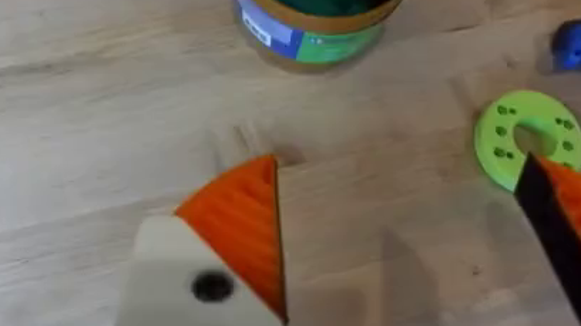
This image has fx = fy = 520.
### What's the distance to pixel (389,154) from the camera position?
32.8 cm

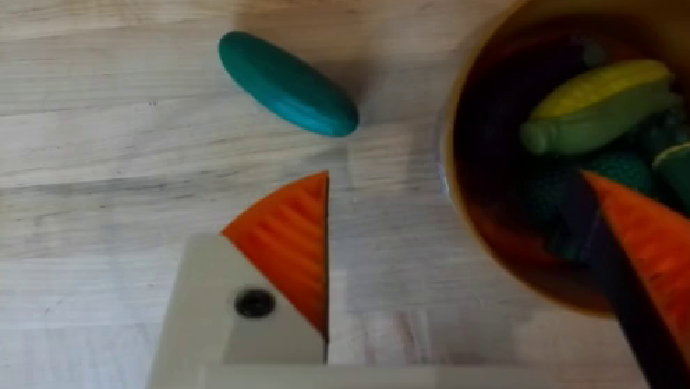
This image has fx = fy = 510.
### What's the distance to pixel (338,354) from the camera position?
28.1 cm

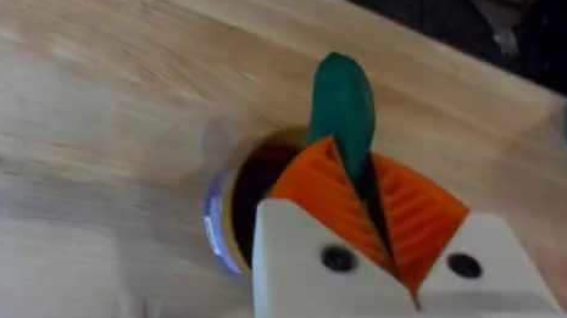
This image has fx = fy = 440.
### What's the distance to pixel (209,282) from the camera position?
35.5 cm

